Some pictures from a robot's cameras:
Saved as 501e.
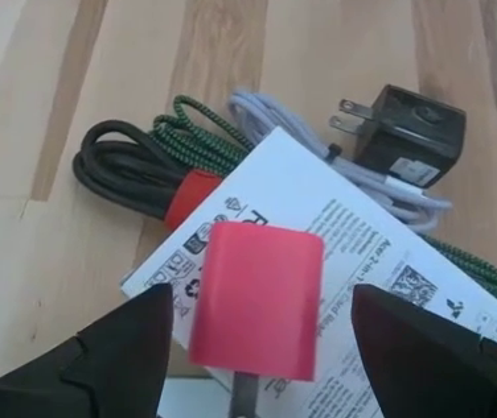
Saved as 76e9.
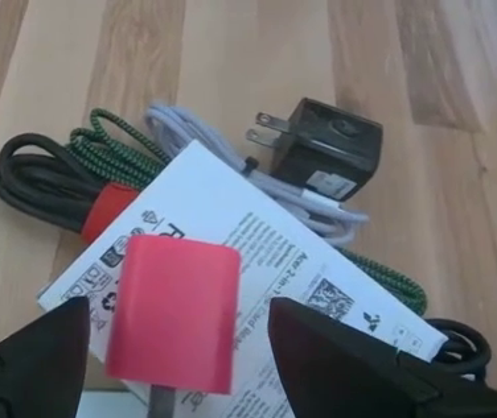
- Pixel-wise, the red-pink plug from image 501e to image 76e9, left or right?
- left
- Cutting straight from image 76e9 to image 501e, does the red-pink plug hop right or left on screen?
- right
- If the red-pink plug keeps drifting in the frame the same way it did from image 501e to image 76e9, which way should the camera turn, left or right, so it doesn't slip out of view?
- left
